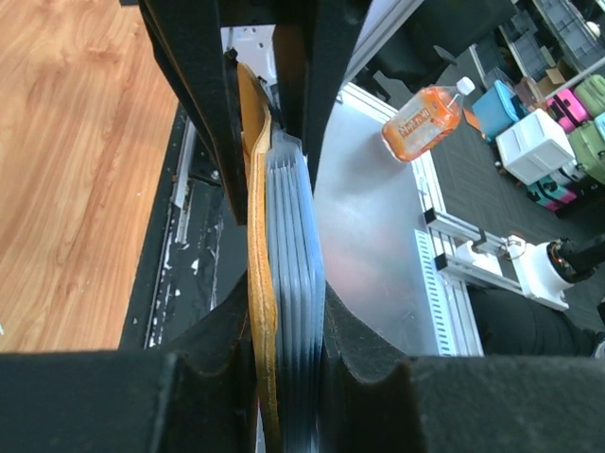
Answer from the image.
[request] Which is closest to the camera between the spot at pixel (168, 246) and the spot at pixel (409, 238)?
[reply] The spot at pixel (168, 246)
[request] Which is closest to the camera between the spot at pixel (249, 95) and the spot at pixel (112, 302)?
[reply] The spot at pixel (249, 95)
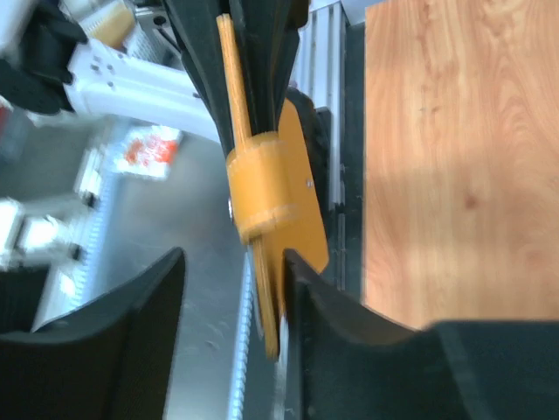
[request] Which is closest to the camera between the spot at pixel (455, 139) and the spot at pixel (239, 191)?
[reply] The spot at pixel (239, 191)
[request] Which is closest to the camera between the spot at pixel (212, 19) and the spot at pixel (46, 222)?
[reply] The spot at pixel (212, 19)
